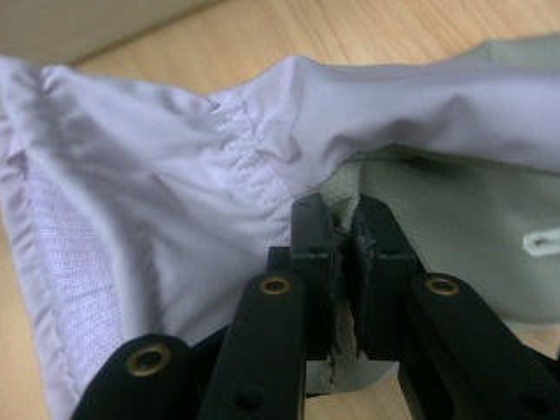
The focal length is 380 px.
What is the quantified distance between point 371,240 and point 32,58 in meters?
0.174

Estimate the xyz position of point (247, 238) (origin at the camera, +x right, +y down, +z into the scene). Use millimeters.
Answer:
(-10, 9, 120)

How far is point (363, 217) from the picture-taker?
0.089 meters

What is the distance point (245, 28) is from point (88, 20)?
0.233 ft

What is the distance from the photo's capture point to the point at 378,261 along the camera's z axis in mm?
76

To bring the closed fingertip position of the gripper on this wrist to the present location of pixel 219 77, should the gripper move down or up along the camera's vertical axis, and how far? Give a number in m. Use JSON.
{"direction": "up", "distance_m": 0.071}

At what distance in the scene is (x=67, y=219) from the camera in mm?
121

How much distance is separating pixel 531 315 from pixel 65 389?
143 mm

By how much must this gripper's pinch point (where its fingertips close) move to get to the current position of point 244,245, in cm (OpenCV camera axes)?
(-2.6, 0.5, 0.9)

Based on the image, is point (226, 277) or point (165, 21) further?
point (165, 21)

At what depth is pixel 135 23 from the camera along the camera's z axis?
18.3 cm

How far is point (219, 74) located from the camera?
0.611 feet

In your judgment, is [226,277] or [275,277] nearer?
[275,277]

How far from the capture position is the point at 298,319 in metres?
0.063

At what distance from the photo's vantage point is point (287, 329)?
0.061m

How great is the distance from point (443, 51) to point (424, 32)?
0.047ft

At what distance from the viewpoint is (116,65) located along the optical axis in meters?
0.189

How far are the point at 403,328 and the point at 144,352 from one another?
0.049 meters

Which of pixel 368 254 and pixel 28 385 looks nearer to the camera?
pixel 368 254

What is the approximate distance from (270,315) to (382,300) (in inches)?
1.03

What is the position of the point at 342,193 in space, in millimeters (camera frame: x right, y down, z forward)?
(16, -4, 95)

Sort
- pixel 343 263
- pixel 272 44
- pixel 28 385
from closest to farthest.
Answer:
pixel 343 263 → pixel 28 385 → pixel 272 44

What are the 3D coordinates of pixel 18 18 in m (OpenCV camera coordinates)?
(-0.102, -0.075, 0.152)

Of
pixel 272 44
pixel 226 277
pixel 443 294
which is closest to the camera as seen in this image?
pixel 443 294

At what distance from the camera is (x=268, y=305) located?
6.7 cm

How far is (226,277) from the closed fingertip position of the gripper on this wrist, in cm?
3.4

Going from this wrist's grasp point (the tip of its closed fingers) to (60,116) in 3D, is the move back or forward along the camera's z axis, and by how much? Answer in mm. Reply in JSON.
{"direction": "forward", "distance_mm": 28}
